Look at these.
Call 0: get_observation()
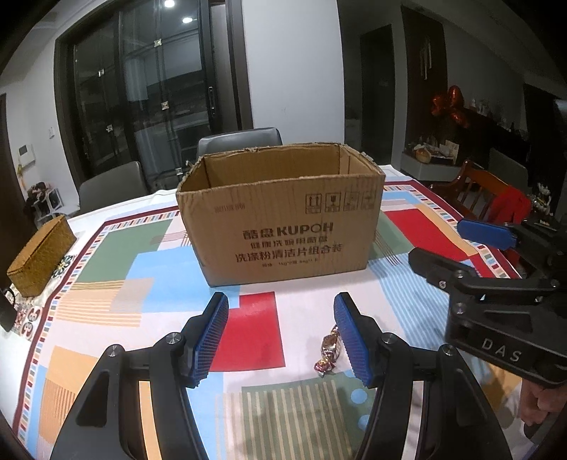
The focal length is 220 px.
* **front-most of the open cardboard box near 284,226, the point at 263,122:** the open cardboard box near 284,226
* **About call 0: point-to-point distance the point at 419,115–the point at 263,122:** 191.1 cm
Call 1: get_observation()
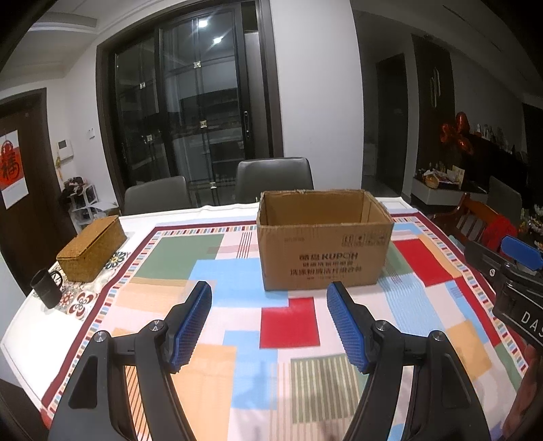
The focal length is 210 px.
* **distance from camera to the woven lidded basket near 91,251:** 44.2 cm
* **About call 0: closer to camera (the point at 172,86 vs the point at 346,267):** the point at 346,267
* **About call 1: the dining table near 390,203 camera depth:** 70.9 cm
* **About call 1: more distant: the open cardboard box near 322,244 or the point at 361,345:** the open cardboard box near 322,244
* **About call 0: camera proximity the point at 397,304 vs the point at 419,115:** the point at 397,304
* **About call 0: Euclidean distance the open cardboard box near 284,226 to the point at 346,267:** 11.6 cm
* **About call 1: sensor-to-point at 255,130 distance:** 138.5 cm
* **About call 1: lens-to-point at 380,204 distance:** 35.4 cm
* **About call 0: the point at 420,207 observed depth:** 43.5 cm
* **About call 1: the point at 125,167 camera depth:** 156.5 cm
